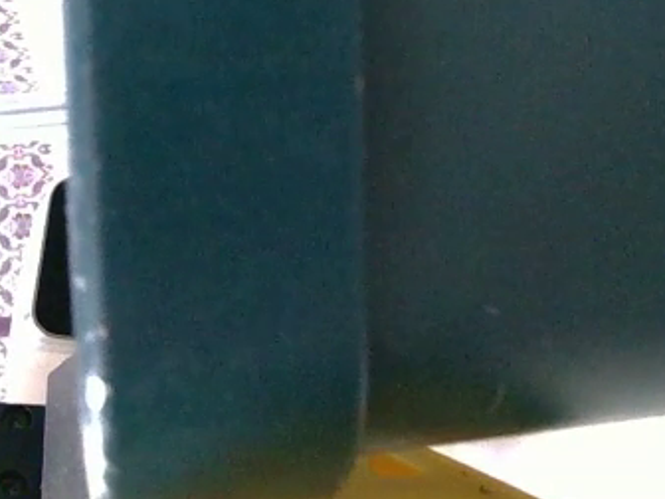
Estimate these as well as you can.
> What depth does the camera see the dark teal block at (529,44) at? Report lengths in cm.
About 4.8cm
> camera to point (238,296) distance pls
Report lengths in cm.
About 4.7cm
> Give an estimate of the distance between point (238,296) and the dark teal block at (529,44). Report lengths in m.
About 0.024m
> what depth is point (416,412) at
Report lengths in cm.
About 5.7cm
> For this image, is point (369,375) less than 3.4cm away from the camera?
No
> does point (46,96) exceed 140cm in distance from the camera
No
